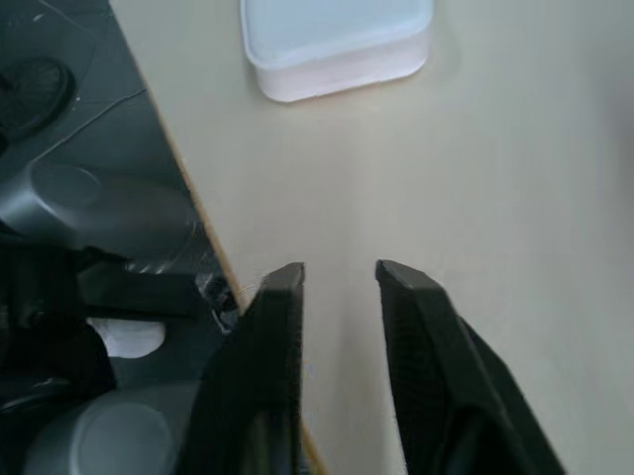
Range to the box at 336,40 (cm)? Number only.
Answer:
16
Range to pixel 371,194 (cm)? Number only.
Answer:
16
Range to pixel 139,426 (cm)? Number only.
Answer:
24
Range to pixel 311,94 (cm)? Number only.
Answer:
18
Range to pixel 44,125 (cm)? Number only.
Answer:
92
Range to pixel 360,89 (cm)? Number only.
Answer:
18
